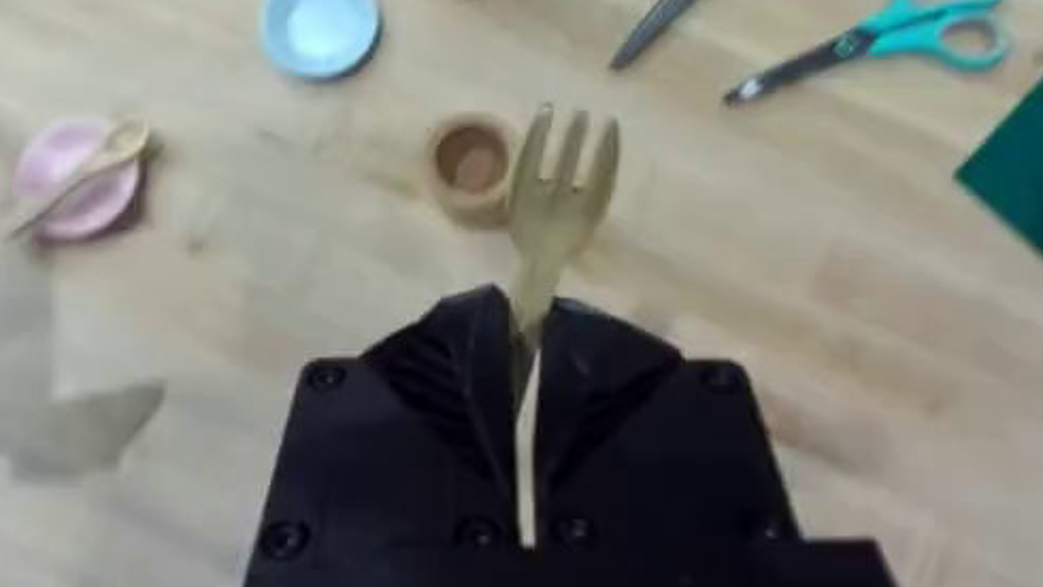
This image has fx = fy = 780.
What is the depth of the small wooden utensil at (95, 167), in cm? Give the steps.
Real size ≈ 10.9 cm
Edge pixels: (13, 235), (146, 126)
Size in the image = sqrt((146 - 13)^2 + (235 - 126)^2) = 172 px
Distance from the camera = focal length * real size / size in the image = 780 * 10.9 / 172 = 49.4 cm
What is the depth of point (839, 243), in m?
0.506
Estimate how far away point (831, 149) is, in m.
0.518
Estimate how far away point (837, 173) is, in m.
0.515
